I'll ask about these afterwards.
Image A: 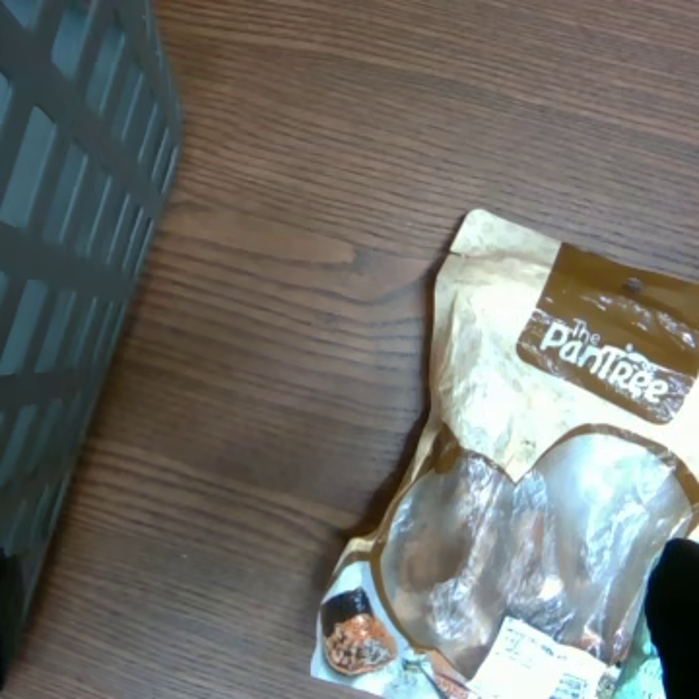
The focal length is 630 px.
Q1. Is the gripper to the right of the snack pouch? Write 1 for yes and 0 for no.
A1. 0

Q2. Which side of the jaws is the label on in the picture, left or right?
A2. right

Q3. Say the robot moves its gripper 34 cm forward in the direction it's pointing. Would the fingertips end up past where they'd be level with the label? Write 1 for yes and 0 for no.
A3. 1

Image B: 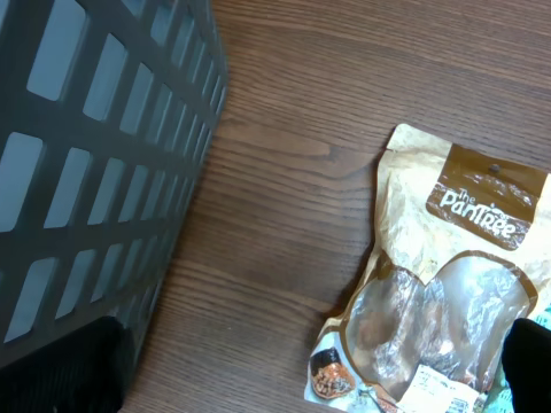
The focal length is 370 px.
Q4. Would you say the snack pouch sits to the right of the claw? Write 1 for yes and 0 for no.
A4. 1

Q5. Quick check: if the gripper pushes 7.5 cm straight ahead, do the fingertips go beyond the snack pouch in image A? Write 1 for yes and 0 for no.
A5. 0

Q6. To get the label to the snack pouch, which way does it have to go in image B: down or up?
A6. up

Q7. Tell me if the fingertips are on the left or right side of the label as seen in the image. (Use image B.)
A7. left

